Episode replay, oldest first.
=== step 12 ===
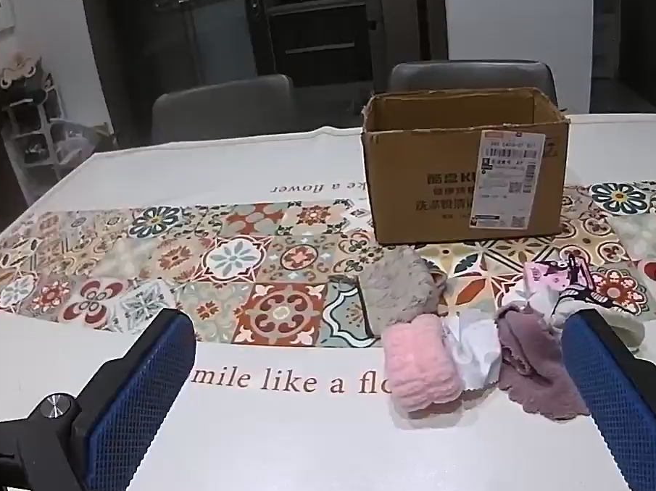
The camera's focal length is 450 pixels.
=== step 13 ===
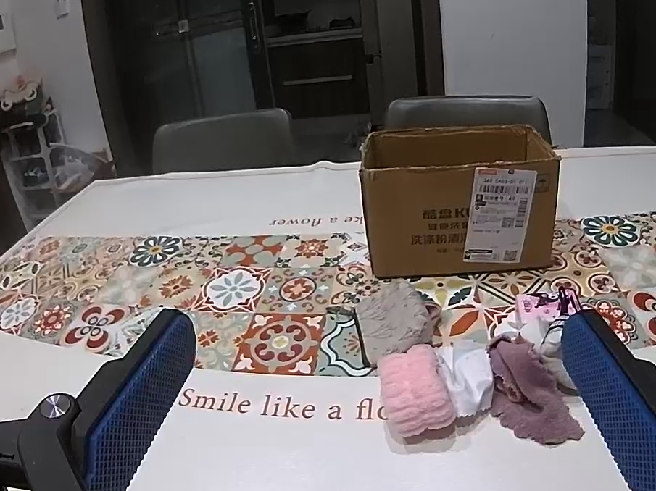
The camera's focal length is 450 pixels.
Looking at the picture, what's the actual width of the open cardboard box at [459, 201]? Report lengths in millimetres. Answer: 229 millimetres.
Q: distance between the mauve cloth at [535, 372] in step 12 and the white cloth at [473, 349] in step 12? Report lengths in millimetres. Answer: 57 millimetres.
